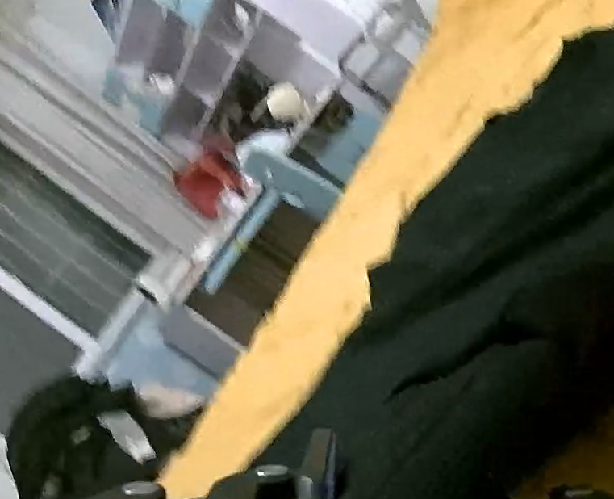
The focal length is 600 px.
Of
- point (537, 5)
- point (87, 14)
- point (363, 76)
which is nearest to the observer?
point (537, 5)

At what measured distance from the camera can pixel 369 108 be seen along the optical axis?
7.493 ft

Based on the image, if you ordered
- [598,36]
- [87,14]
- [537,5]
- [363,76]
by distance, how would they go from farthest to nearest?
[87,14], [363,76], [537,5], [598,36]

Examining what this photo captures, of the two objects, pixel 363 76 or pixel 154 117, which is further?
pixel 154 117

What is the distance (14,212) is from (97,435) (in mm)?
1679

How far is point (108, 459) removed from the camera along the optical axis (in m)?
2.343

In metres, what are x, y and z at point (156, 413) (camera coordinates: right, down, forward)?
(-0.667, 0.701, 2.530)

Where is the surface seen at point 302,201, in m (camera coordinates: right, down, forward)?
(-0.013, -0.145, 1.836)

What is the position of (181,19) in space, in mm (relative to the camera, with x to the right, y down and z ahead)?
(-631, -1128, 2801)

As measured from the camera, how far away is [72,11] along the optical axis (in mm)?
3338

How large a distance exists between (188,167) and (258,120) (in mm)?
542

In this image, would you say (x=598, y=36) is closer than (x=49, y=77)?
Yes

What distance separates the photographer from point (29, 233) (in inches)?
133.99

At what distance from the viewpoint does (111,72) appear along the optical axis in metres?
3.328

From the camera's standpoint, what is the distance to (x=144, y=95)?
11.031ft

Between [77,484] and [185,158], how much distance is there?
2.091 m

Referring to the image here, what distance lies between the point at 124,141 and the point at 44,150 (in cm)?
50.2

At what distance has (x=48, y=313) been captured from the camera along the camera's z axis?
126.92 inches

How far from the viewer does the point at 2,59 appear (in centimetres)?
331.9

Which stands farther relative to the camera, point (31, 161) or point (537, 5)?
point (31, 161)

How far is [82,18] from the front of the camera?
3.333 m

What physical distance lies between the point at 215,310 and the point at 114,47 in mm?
1584

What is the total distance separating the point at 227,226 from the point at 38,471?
141.2 centimetres
